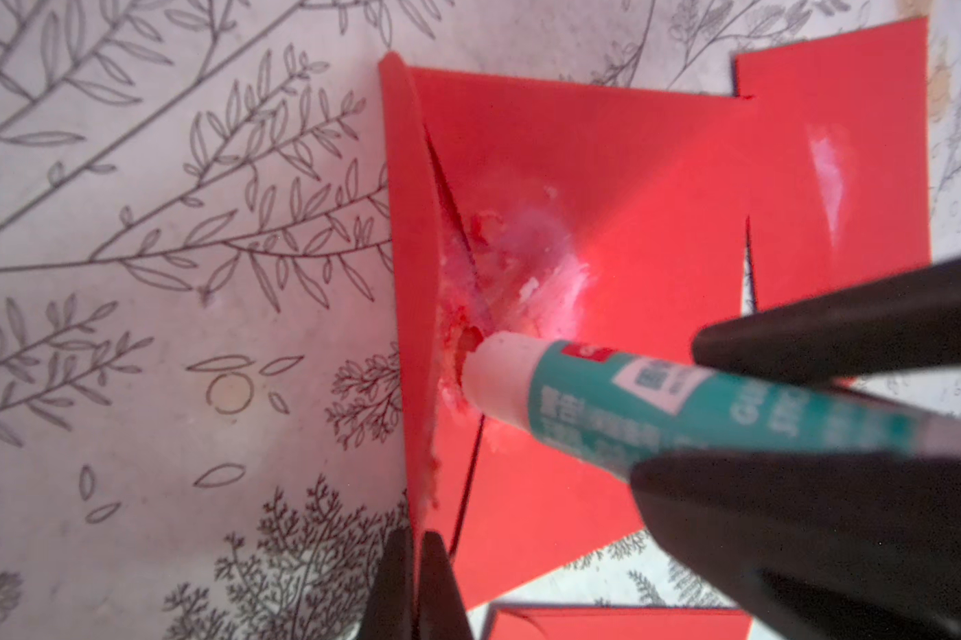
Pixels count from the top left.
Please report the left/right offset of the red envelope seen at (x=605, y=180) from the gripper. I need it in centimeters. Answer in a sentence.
Lining my fingers up with the red envelope seen at (x=605, y=180) takes a sideways move of 4.0 centimeters right.
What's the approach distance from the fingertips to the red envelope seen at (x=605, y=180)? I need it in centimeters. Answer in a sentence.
In the pointing direction, the distance still to close between the jaws and the red envelope seen at (x=605, y=180) is 4.1 centimeters.
